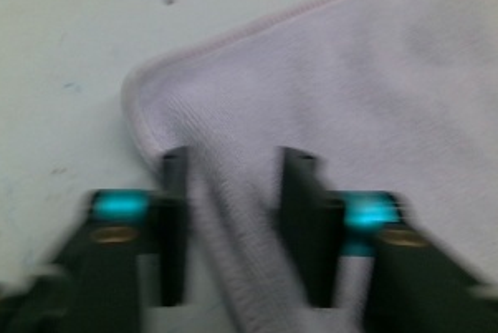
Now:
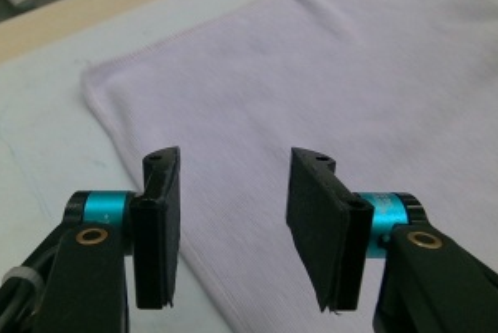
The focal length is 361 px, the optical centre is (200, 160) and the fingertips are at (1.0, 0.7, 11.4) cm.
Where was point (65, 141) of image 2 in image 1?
[25, 51]
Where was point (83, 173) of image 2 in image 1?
[47, 97]
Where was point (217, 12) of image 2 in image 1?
out of view
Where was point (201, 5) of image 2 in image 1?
out of view
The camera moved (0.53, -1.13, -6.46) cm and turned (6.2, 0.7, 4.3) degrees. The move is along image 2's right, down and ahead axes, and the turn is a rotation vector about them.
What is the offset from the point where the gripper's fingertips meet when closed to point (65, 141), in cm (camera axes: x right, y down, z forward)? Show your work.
Same point in image 1: (25, 51)
Lens distortion: small
With the camera's turn undone = (25, 51) rotated by (-6.2, -0.7, -4.3) degrees = (18, 105)
Shift in x = 18 − 65 = -47 px
Pixels from centre = 18 − 200 = -182 px
Depth = (focal length × move right − pixels from centre × move ahead) ÷ shift = (361 × 0.53 − (-182) × (-6.46)) ÷ (-47) = (191.33 − 1175.72) ÷ (-47) = -984.39 ÷ (-47) = 20.9 cm
Right of the camera = (x − centre x) × depth ÷ focal length = (65 − 200) × 20.9 ÷ 361 = -7.8 cm
Down from the camera = (y − centre y) × depth ÷ focal length = (141 − 160) × 20.9 ÷ 361 = -1.1 cm
Offset = (right, down, depth) − fingertips = (-7.8, -1.1, 20.9) − (1.0, 0.7, 11.4) = (-8.8, -1.8, 9.5) cm
Between the fingers? no
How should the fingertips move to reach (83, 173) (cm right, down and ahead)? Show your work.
Same point in image 1: (47, 97)
Lens distortion: small
With the camera's turn undone = (47, 97) rotated by (-6.2, -0.7, -4.3) degrees = (41, 148)
Shift in x = 41 − 83 = -42 px
Pixels from centre = 41 − 200 = -159 px
Depth = (focal length × move right − pixels from centre × move ahead) ÷ shift = (361 × 0.53 − (-159) × (-6.46)) ÷ (-42) = (191.33 − 1027.14) ÷ (-42) = -835.81 ÷ (-42) = 19.9 cm
Right of the camera = (x − centre x) × depth ÷ focal length = (83 − 200) × 19.9 ÷ 361 = -6.4 cm
Down from the camera = (y − centre y) × depth ÷ focal length = (173 − 160) × 19.9 ÷ 361 = 0.7 cm
Offset = (right, down, depth) − fingertips = (-6.4, 0.7, 19.9) − (1.0, 0.7, 11.4) = (-7.4, 0.0, 8.5) cm
Between the fingers? no
